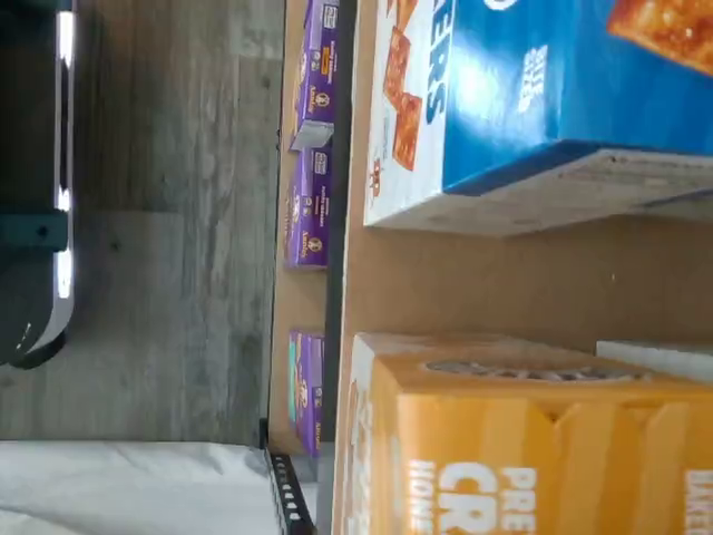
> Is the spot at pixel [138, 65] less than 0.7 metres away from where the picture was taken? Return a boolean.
False
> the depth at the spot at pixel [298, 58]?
0.977 metres.
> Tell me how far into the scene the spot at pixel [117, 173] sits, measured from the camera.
1.003 metres.
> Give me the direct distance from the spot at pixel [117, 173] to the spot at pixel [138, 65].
0.165 metres.
